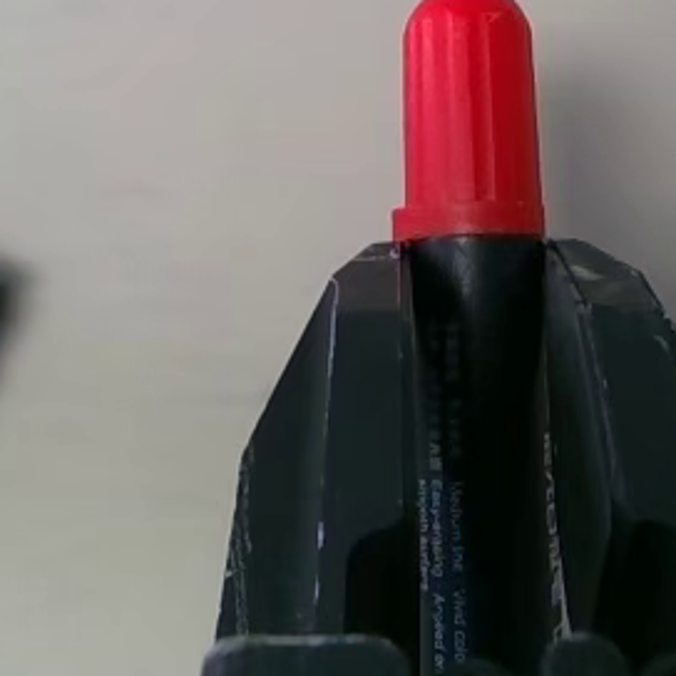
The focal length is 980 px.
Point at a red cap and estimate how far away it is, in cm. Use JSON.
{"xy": [473, 177], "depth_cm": 11.6}
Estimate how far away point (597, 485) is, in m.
0.082
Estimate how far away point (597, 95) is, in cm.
17.6
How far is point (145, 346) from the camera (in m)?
0.172
